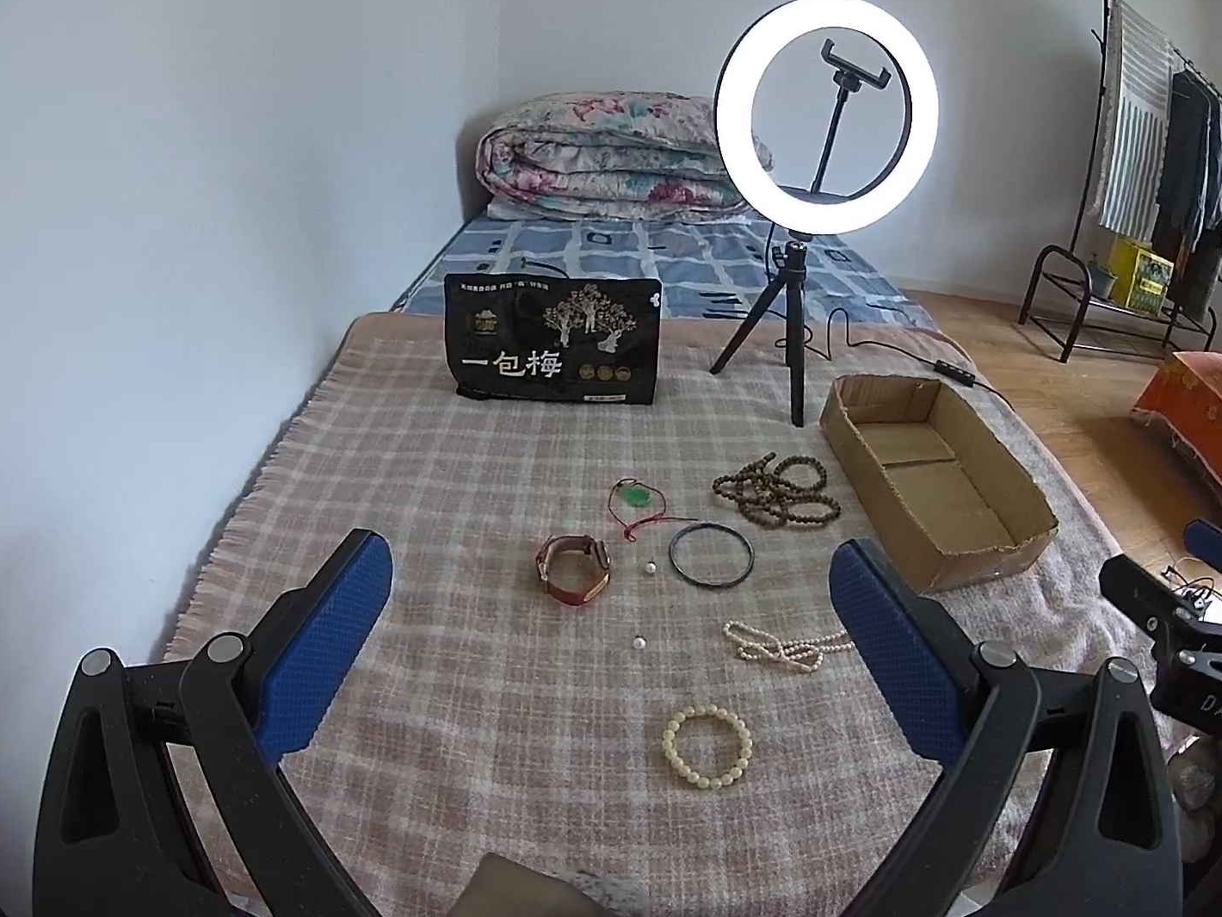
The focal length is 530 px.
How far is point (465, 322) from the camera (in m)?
0.567
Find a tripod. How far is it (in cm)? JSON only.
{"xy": [849, 78], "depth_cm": 40.6}
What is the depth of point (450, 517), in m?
0.446
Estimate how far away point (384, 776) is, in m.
0.249
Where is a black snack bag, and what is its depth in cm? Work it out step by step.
Position in the image: (519, 335)
Opposite edges: (445, 334), (657, 342)
Apparent size = sqrt((657 - 445)^2 + (342 - 334)^2) = 212 px
Actual size ≈ 23.4 cm
Depth = focal length * actual size / apparent size = 530 * 23.4 / 212 = 58.5 cm
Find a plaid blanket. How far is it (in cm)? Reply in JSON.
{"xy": [500, 719], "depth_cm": 29.8}
